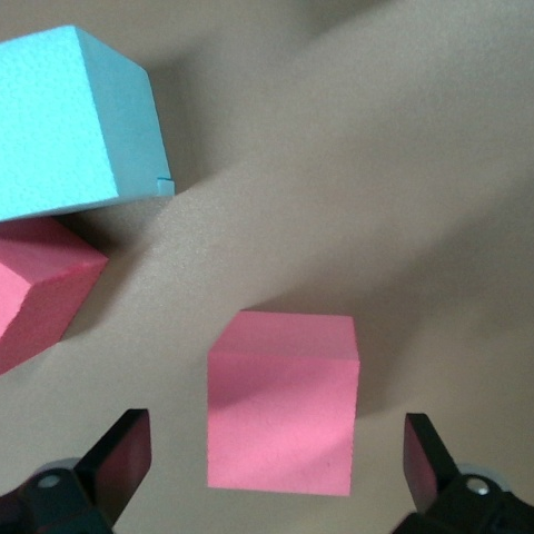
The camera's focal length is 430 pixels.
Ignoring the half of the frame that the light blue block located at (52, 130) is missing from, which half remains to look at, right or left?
left

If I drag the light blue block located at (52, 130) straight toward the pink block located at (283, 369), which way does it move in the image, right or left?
right

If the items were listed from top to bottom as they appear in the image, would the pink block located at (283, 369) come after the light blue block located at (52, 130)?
yes

